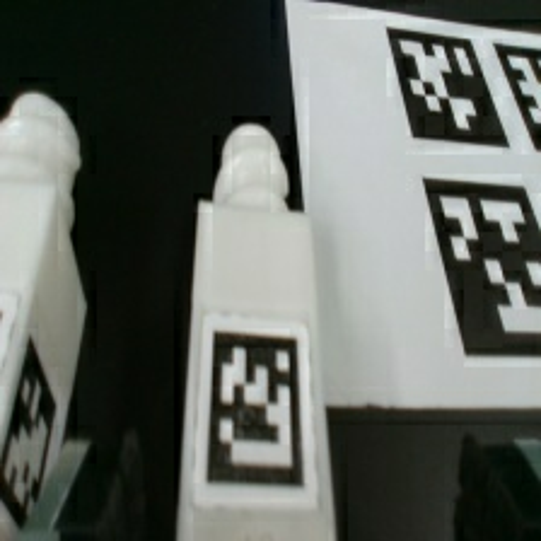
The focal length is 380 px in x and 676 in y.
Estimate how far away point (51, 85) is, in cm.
15.4
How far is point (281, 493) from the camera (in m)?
0.076
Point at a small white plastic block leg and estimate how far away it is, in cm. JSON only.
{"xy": [257, 450], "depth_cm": 7.9}
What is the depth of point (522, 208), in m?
0.163
